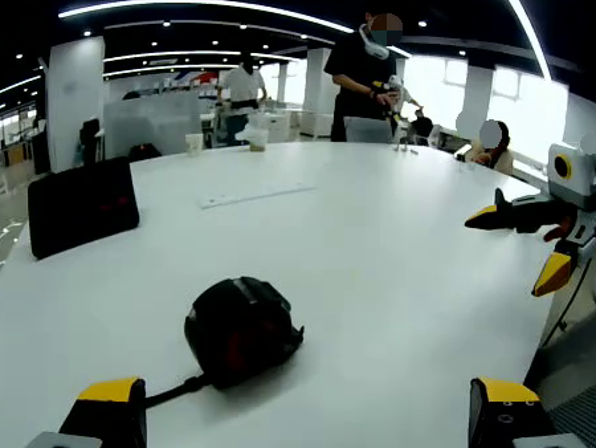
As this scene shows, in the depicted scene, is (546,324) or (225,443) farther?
(546,324)

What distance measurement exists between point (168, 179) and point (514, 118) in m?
5.67

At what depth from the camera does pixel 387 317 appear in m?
0.30

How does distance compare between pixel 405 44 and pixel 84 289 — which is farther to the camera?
pixel 405 44

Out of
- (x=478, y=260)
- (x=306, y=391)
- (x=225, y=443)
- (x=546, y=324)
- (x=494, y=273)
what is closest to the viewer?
(x=225, y=443)

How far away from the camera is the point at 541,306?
0.31 m

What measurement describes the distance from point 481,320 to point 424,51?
22.134ft

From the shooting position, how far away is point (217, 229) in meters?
0.48

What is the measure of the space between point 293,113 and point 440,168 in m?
5.41

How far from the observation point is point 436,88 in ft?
16.88

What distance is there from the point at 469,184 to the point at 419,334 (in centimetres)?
97.2

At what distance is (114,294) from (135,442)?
31.6 centimetres

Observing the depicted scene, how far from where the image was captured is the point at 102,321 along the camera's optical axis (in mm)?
260

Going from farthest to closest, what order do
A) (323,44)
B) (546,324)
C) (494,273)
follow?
1. (323,44)
2. (494,273)
3. (546,324)

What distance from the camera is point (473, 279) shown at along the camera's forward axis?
0.38 m

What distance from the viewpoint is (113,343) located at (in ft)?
0.77

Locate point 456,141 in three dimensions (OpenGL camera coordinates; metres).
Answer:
(3.203, 1.794, -4.954)

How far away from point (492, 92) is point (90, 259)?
6093mm

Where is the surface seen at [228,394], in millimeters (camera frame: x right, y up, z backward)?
(-63, -145, -205)

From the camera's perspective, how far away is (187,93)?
43.68 inches

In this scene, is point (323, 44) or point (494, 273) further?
point (323, 44)

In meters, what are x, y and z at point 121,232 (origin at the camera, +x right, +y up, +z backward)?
(-0.331, -0.008, -0.450)

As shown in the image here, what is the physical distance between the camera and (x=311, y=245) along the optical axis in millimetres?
447
